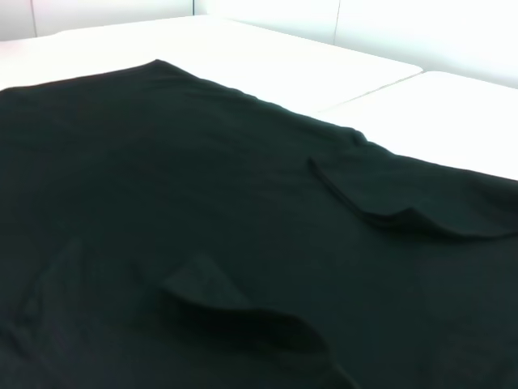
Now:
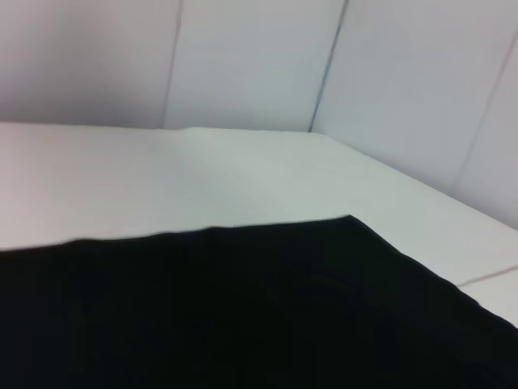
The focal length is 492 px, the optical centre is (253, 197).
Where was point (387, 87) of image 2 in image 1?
out of view
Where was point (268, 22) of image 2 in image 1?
out of view
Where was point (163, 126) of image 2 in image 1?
[37, 36]
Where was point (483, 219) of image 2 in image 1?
[362, 57]
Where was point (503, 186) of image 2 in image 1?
[375, 22]
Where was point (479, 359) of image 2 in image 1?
[344, 153]
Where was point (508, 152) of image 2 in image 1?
out of view
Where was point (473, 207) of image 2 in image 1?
[355, 50]
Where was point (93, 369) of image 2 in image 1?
out of view
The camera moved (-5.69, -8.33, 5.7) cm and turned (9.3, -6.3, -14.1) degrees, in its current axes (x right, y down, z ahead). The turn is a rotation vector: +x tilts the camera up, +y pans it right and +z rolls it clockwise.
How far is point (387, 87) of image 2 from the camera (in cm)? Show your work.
Same point in image 1: out of view, so can't triangulate
Depth by eye: about 106.5 cm
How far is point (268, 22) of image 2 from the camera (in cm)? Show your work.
Same point in image 1: out of view, so can't triangulate
Depth by eye: about 99.7 cm
